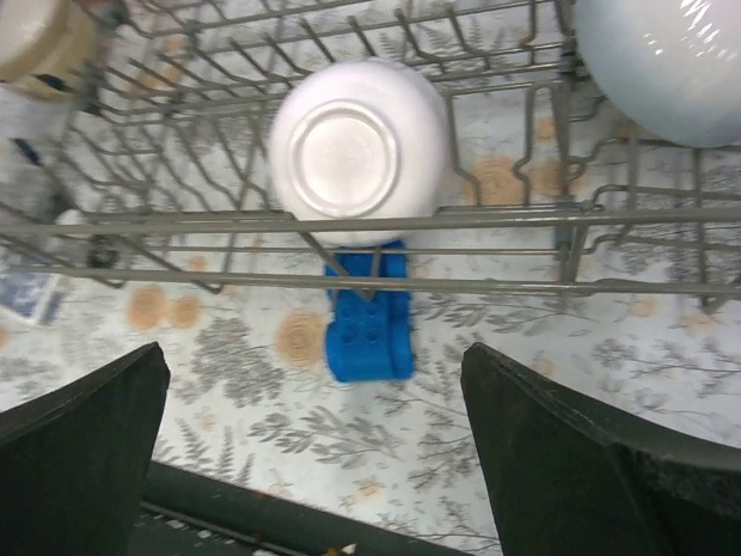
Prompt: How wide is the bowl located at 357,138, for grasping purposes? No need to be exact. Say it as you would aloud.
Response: ten centimetres

